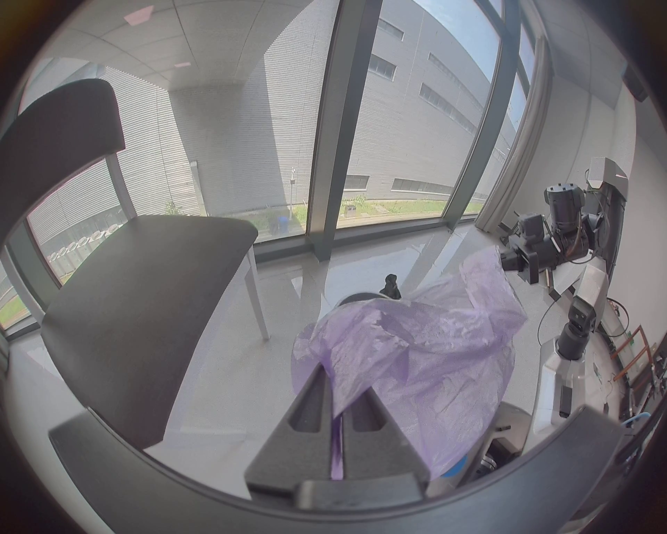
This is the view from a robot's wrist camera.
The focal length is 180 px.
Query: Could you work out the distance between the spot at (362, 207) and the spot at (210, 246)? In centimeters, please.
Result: In the real scene, the spot at (362, 207) and the spot at (210, 246) are separated by 94.1 cm, point to point.
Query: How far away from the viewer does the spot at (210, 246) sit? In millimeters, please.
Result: The distance from the camera to the spot at (210, 246) is 245 mm.
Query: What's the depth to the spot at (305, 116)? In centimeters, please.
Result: Measured from the camera, the spot at (305, 116) is 57.1 cm away.
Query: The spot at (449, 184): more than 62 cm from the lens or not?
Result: Yes.
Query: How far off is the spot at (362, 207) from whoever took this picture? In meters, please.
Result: Measured from the camera, the spot at (362, 207) is 1.045 m away.
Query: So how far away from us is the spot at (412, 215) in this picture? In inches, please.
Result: The spot at (412, 215) sits 53.0 in from the camera.
